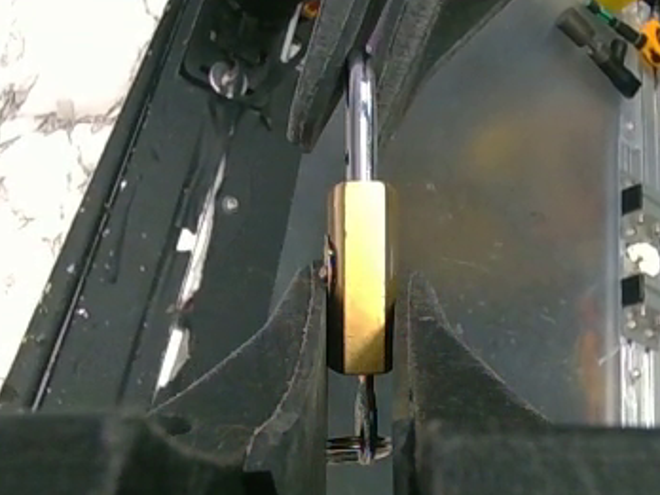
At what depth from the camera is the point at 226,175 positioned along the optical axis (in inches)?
21.35

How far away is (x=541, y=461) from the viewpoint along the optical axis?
1.28 inches

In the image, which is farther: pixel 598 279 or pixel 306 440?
pixel 598 279

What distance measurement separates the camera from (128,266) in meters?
0.490

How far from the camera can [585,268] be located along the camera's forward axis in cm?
73.9

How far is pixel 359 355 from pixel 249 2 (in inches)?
19.43

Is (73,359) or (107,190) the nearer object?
(73,359)

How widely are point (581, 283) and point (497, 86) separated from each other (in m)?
0.217

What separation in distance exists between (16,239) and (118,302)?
70 millimetres

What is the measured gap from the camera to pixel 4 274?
0.450m

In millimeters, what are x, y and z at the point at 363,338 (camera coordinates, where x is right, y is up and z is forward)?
(6, -14, 121)

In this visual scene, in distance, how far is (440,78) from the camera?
695 mm

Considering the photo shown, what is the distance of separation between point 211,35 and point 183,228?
154 millimetres

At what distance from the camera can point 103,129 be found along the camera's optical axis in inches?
19.86

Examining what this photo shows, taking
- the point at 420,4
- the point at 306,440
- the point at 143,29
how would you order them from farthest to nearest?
the point at 143,29 > the point at 420,4 > the point at 306,440

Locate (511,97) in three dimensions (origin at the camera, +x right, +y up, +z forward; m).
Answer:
(0.187, 0.155, 0.747)

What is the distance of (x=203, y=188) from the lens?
0.532 m

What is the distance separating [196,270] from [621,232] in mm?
492

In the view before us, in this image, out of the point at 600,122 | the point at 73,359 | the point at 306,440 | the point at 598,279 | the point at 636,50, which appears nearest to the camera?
the point at 306,440

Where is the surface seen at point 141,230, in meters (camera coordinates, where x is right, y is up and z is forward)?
(-0.122, 0.012, 0.501)

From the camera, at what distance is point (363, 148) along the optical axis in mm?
130

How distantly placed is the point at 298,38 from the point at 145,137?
16.8 centimetres

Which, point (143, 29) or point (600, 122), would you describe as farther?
point (600, 122)
